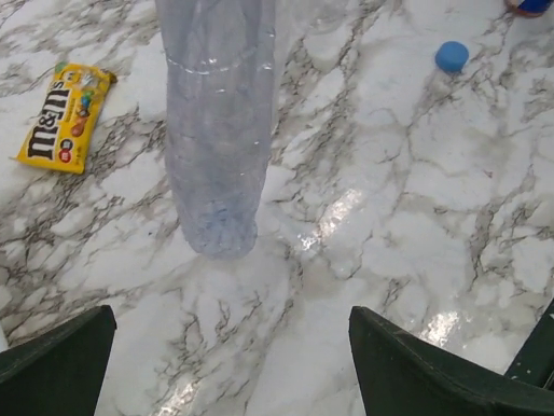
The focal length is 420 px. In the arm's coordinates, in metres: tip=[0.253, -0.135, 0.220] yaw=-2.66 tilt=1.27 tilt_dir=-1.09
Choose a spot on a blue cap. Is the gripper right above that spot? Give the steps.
Blue cap: pixel (452, 56)
Spot straight below the gripper: (235, 386)
Error right in the picture: about 0.228 m
Error up in the picture: about 0.340 m
Picture right, in the arm's axes = (cos(yaw), sin(yaw)) = (cos(-2.66), sin(-2.66)) = (-0.886, -0.463)
Picture up, in the arm's axes = (-sin(yaw), cos(yaw)) = (0.463, -0.886)
Move = error right * picture right + error up * picture up = 0.228 * (-0.886, -0.463) + 0.340 * (0.463, -0.886) = (-0.045, -0.407) m
New position = tip + move = (0.253, -0.135) + (-0.045, -0.407) = (0.208, -0.542) m
Length of the move = sqrt((-0.045)^2 + (-0.407)^2) = 0.409 m
Lined up (within 0.02 m)? 0.409 >= 0.02, so no
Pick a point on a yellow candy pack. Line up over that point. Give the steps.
Yellow candy pack: pixel (56, 144)
Spot straight below the gripper: (235, 386)
Error right in the picture: about -0.168 m
Error up in the picture: about 0.211 m
Picture right, in the arm's axes = (cos(yaw), sin(yaw)) = (cos(-2.66), sin(-2.66)) = (-0.886, -0.463)
Picture up, in the arm's axes = (-sin(yaw), cos(yaw)) = (0.463, -0.886)
Move = error right * picture right + error up * picture up = -0.168 * (-0.886, -0.463) + 0.211 * (0.463, -0.886) = (0.247, -0.109) m
New position = tip + move = (0.253, -0.135) + (0.247, -0.109) = (0.500, -0.244) m
Length of the move = sqrt(0.247^2 + (-0.109)^2) = 0.270 m
Lined up already (within 0.02 m)? 0.270 >= 0.02, so no
